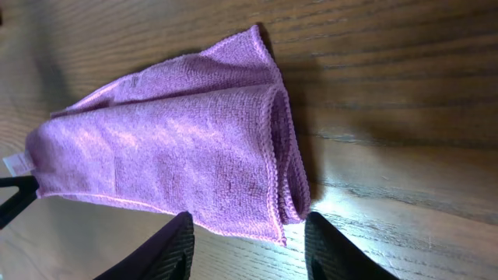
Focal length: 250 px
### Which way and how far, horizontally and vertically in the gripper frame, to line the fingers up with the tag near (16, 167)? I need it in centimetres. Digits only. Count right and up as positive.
-27.4, -8.3

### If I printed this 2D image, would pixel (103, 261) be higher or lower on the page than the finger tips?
lower

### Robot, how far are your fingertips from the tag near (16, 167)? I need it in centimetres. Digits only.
33.9

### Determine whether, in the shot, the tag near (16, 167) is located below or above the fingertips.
above

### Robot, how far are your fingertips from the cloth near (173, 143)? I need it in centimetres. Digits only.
8.7

